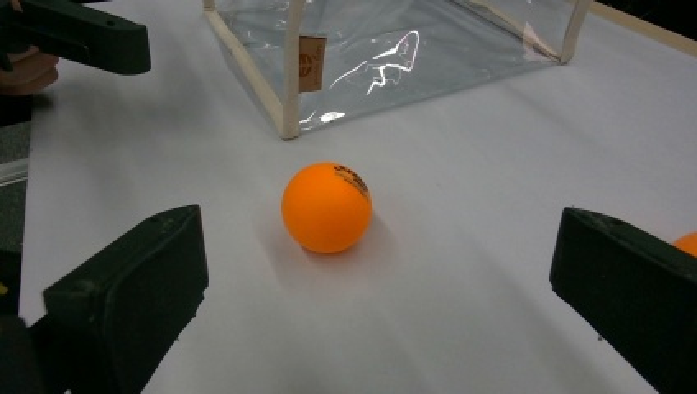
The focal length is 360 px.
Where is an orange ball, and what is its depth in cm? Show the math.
Pixel: (326, 206)
Edge pixels: (281, 207), (370, 207)
Size in the image = 370 - 281 = 89 px
Physical size ~ 3.8 cm
Distance = focal length * physical size / size in the image = 360 * 3.8 / 89 = 15.4 cm
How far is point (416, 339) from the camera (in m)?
0.142
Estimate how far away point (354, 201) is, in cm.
14.6
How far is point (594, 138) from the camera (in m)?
0.229
